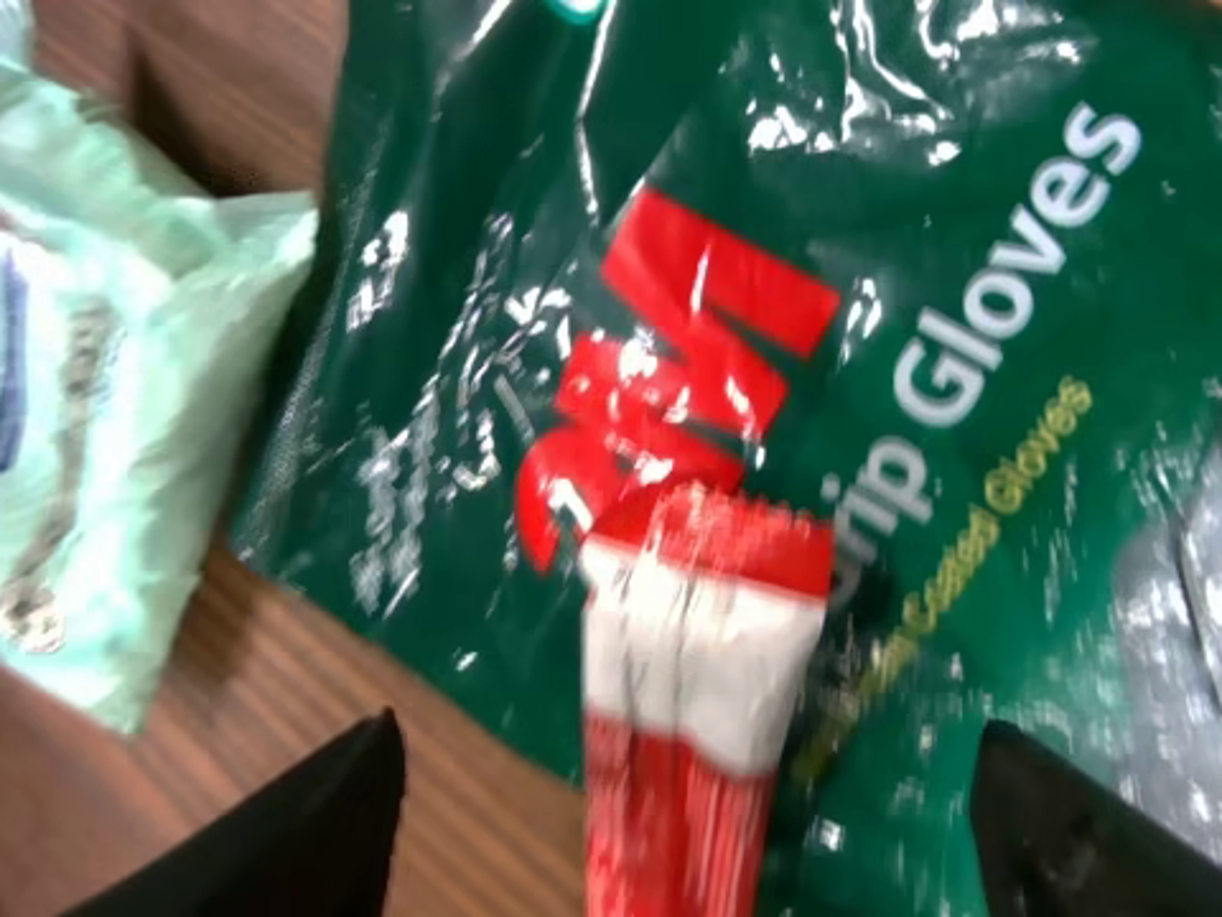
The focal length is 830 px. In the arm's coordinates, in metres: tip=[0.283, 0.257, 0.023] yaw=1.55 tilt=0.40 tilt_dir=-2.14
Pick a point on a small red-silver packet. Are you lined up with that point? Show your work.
Small red-silver packet: pixel (706, 561)
Going straight down, the gripper lands at: (713, 721)
Offset right in the image ≈ -0.002 m
Offset up in the image ≈ 0.021 m
Image right, in the arm's axes = (cos(yaw), sin(yaw)) = (cos(1.55), sin(1.55)) = (0.021, 1.000)
Image up, in the arm's axes = (-sin(yaw), cos(yaw)) = (-1.000, 0.021)
Move = offset right × image right + offset up × image up = -0.002 × (0.021, 1.000) + 0.021 × (-1.000, 0.021) = (-0.021, -0.002) m
New position = tip + move = (0.283, 0.257) + (-0.021, -0.002) = (0.262, 0.255) m
Distance to move = √((-0.021)² + (-0.002)²) = 0.021 m
Lined up (within 0.02 m)? 0.021 ≥ 0.02, so no
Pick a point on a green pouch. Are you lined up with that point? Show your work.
Green pouch: pixel (90, 289)
Going straight down, the gripper lands at: (713, 721)
Offset right in the image ≈ -0.098 m
Offset up in the image ≈ 0.053 m
Image right, in the arm's axes = (cos(yaw), sin(yaw)) = (cos(1.55), sin(1.55)) = (0.021, 1.000)
Image up, in the arm's axes = (-sin(yaw), cos(yaw)) = (-1.000, 0.021)
Move = offset right × image right + offset up × image up = -0.098 × (0.021, 1.000) + 0.053 × (-1.000, 0.021) = (-0.055, -0.097) m
New position = tip + move = (0.283, 0.257) + (-0.055, -0.097) = (0.228, 0.160) m
Distance to move = √((-0.055)² + (-0.097)²) = 0.112 m
Lined up (within 0.02 m)? 0.112 ≥ 0.02, so no
